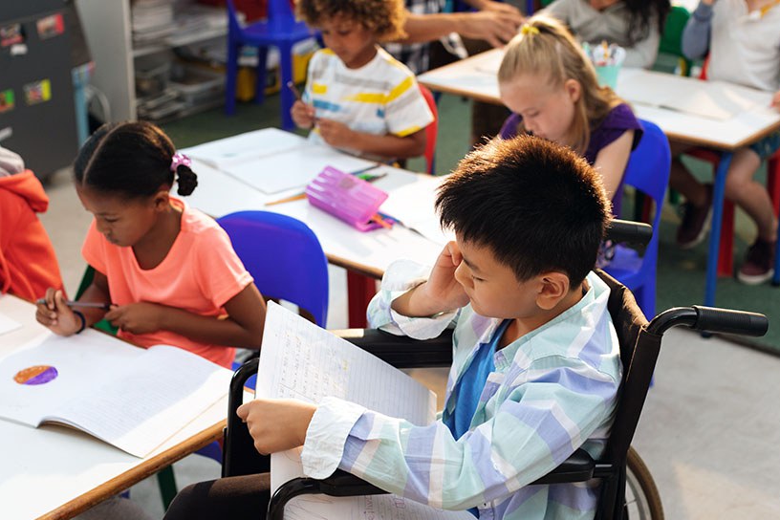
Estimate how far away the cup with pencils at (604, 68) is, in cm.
312.1
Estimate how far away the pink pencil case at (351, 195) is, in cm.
241.4
